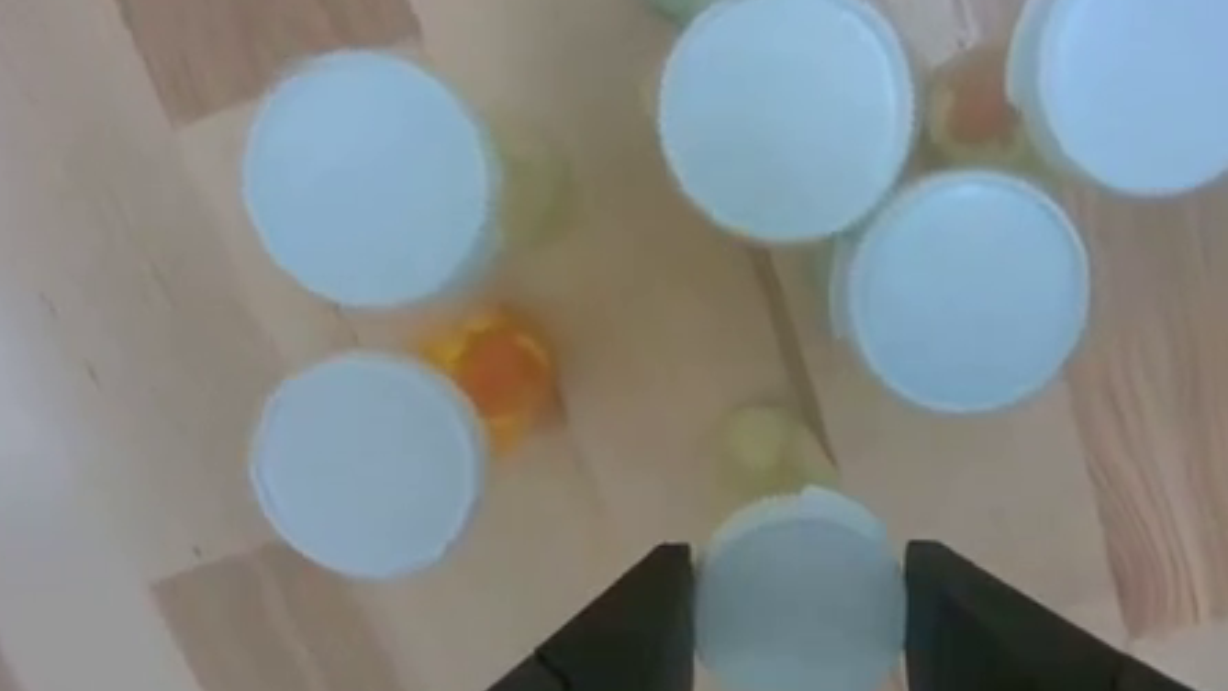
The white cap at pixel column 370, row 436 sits 10.0 cm from the camera.
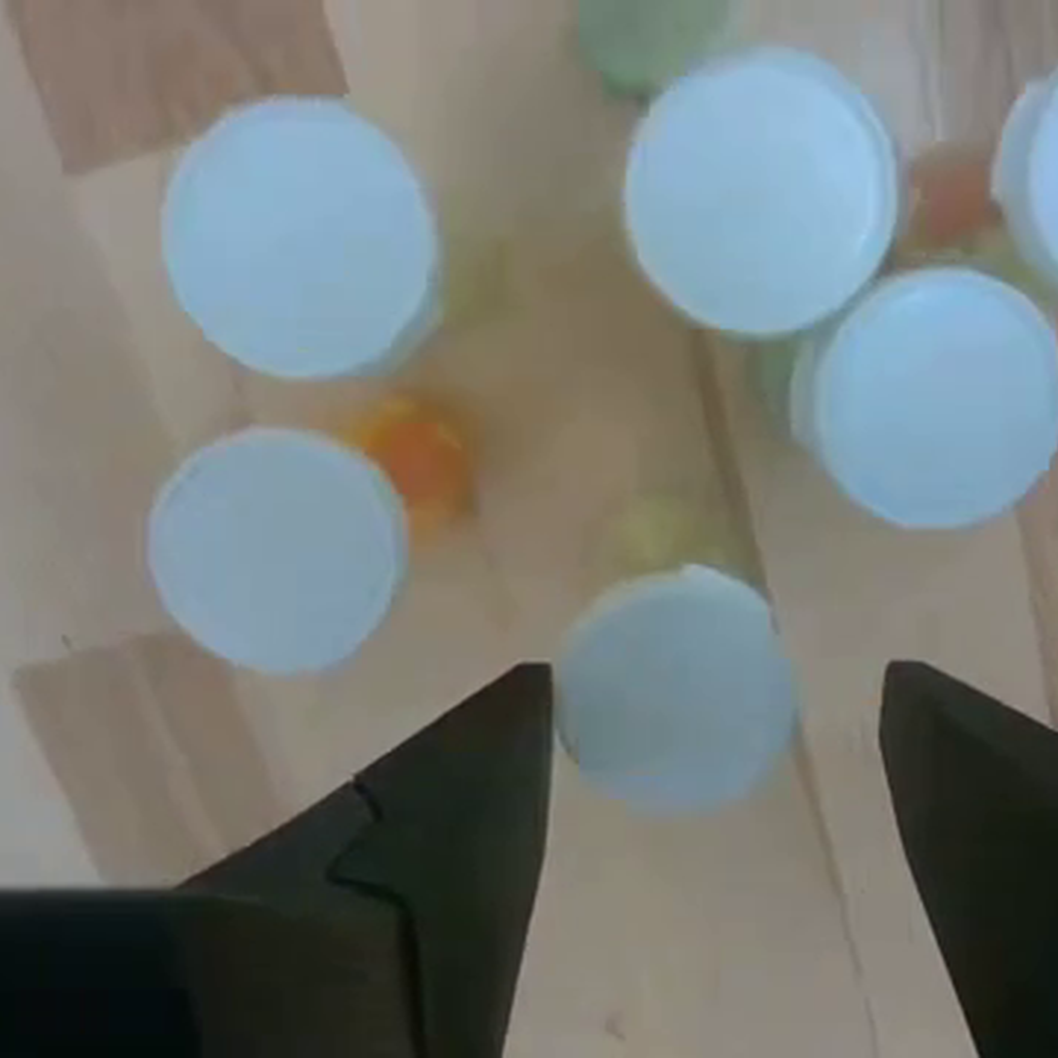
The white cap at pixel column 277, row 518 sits 9.8 cm from the camera.
